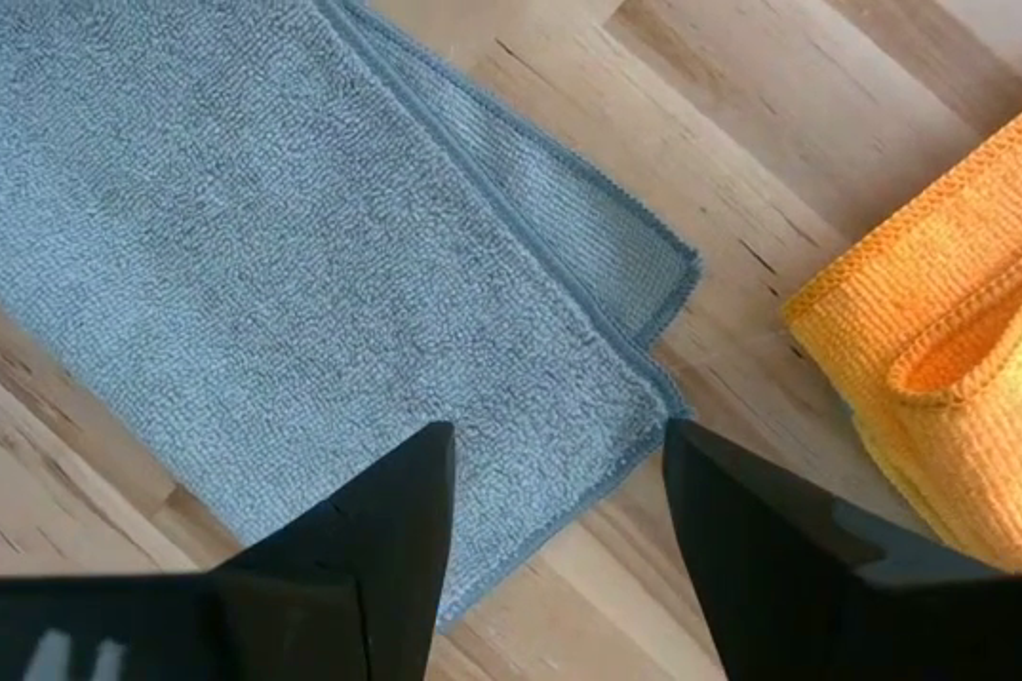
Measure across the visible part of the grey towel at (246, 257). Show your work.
Real span ≈ 16.1 cm
Edges: (107, 403), (434, 61)
Span in the image = √((434 − 107)² + (403 − 61)²) = 473 px
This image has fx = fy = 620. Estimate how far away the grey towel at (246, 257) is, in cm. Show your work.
Depth = focal length × real span ÷ span in the image = 620 × 16.1 ÷ 473 = 21.1 cm
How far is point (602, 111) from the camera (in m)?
0.184
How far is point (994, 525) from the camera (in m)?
0.128
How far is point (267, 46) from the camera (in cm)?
19.4
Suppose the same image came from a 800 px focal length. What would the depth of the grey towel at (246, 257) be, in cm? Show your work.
Depth = focal length × real span ÷ span in the image = 800 × 16.1 ÷ 473 = 27.2 cm
